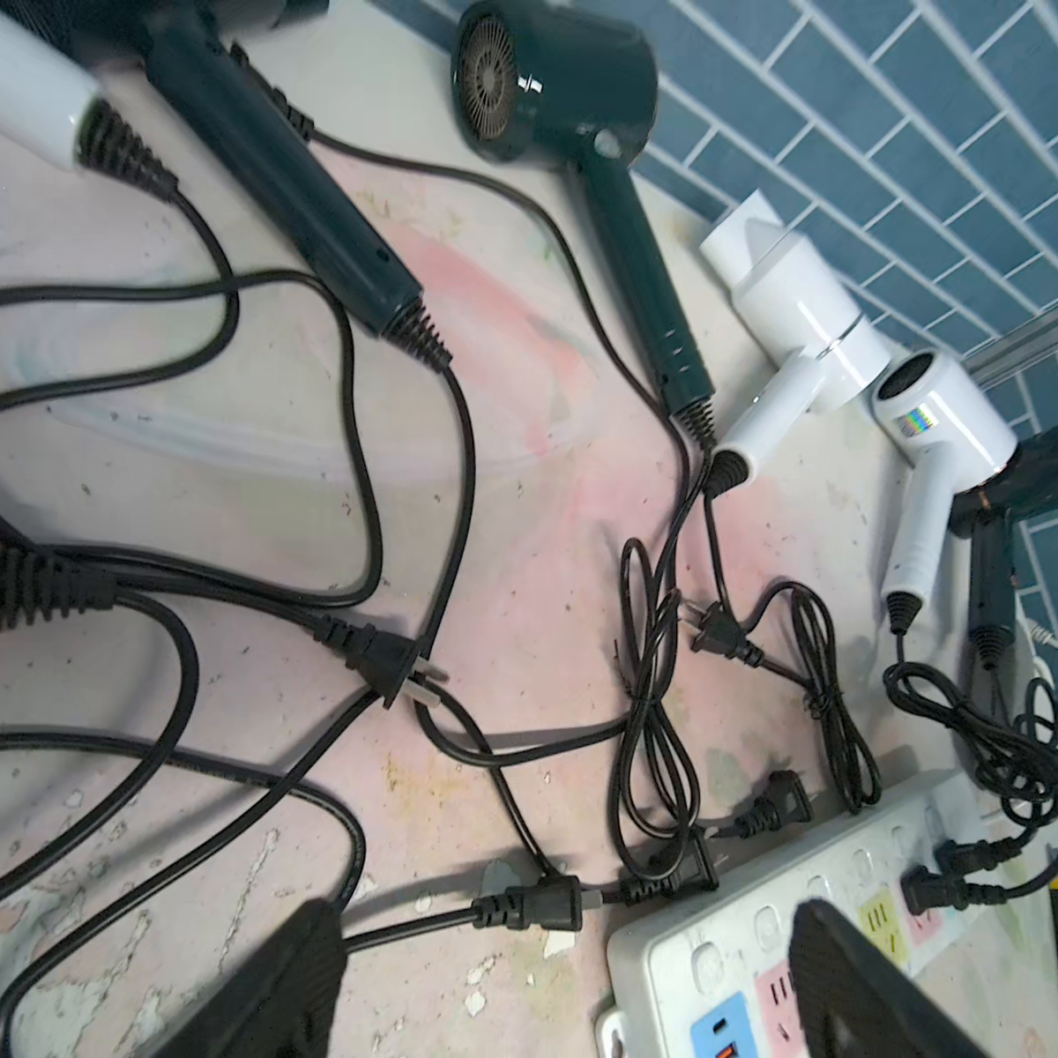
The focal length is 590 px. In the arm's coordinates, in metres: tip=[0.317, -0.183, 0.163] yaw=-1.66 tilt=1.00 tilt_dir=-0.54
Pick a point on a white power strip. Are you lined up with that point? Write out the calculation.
White power strip: pixel (704, 986)
Where the gripper would land if lowered vertically: (334, 866)
Offset right in the picture ≈ 0.144 m
Offset up in the picture ≈ -0.045 m
Picture right, in the arm's axes = (cos(yaw), sin(yaw)) = (cos(-1.66), sin(-1.66)) = (-0.089, -0.996)
Picture up, in the arm's axes = (-sin(yaw), cos(yaw)) = (0.996, -0.089)
Move = offset right × picture right + offset up × picture up = 0.144 × (-0.089, -0.996) + (-0.045) × (0.996, -0.089) = (-0.058, -0.139) m
Goal = tip + move = (0.317, -0.183) + (-0.058, -0.139) = (0.259, -0.322) m
Length of the move = √((-0.058)² + (-0.139)²) = 0.151 m
Lined up (within 0.02 m)? 0.151 ≥ 0.02, so no
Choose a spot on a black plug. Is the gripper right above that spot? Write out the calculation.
Black plug: pixel (721, 637)
Where the gripper would land if lowered vertically: (334, 866)
Offset right in the picture ≈ 0.188 m
Offset up in the picture ≈ 0.102 m
Picture right, in the arm's axes = (cos(yaw), sin(yaw)) = (cos(-1.66), sin(-1.66)) = (-0.089, -0.996)
Picture up, in the arm's axes = (-sin(yaw), cos(yaw)) = (0.996, -0.089)
Move = offset right × picture right + offset up × picture up = 0.188 × (-0.089, -0.996) + 0.102 × (0.996, -0.089) = (0.085, -0.196) m
Goal = tip + move = (0.317, -0.183) + (0.085, -0.196) = (0.402, -0.379) m
Length of the move = √(0.085² + (-0.196)²) = 0.214 m
Lined up (within 0.02 m)? 0.214 ≥ 0.02, so no
